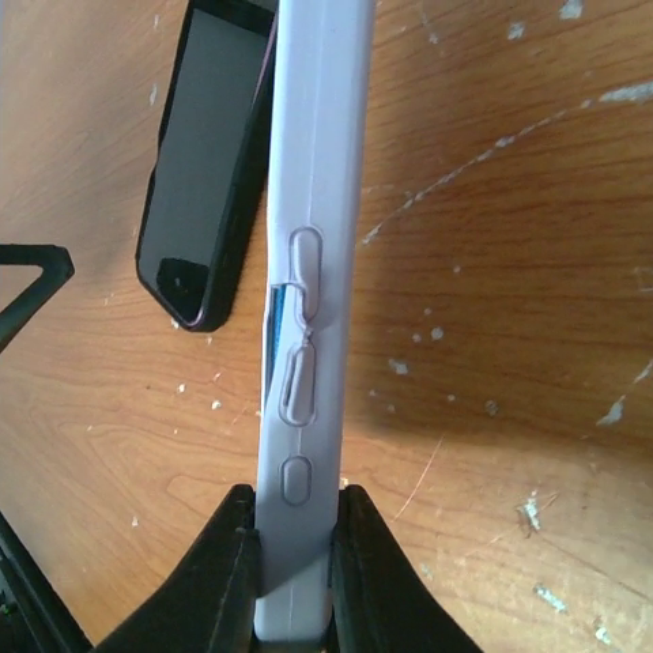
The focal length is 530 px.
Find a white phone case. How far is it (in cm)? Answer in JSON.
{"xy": [325, 34], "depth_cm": 6.3}
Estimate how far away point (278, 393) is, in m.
0.07
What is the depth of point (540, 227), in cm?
11.7
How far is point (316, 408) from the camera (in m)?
0.07
